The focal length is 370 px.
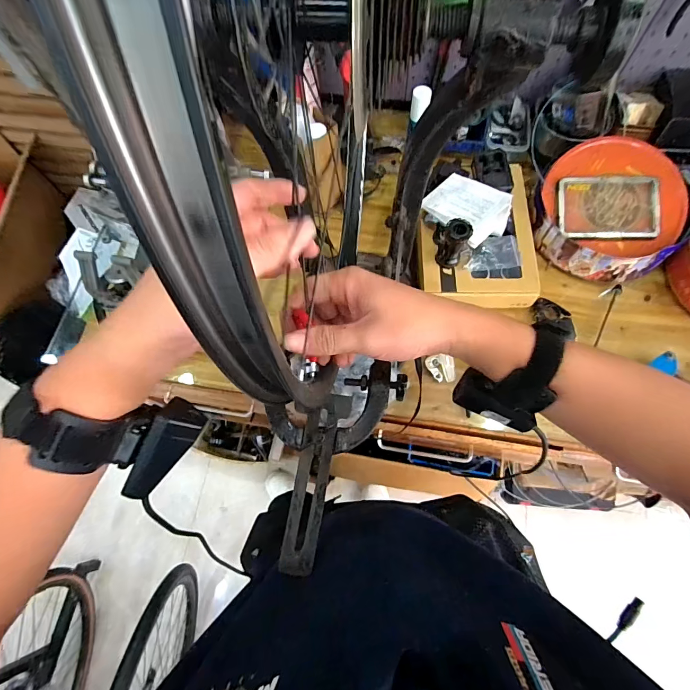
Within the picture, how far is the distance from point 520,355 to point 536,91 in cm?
83.8

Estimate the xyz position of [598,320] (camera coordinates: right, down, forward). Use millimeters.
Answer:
(501, -46, 714)

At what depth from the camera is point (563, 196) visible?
742 mm

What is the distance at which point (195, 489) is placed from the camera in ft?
4.62

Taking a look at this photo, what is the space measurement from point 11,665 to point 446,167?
1562mm

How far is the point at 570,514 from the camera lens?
3.924 ft

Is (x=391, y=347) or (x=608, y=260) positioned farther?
(x=608, y=260)

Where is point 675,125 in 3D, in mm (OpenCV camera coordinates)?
(705, -466, 785)

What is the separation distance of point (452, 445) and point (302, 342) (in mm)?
594

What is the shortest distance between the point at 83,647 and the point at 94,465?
155.8 centimetres

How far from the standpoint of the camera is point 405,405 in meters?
0.69

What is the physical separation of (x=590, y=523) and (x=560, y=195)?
3.445 feet

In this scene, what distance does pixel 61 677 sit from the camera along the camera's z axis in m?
1.17

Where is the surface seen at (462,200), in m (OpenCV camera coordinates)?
(0.227, -0.275, 0.716)

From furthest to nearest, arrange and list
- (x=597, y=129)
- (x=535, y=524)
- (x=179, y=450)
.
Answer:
(x=535, y=524)
(x=597, y=129)
(x=179, y=450)

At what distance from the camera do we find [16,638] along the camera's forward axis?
930 mm

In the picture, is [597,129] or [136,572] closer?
[597,129]

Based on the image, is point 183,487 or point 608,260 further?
point 183,487

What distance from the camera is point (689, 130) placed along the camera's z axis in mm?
771

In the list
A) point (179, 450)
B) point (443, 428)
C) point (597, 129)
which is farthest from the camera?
point (597, 129)

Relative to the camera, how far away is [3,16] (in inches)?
20.38

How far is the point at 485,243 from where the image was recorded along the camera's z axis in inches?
28.93

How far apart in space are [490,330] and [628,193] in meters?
0.71
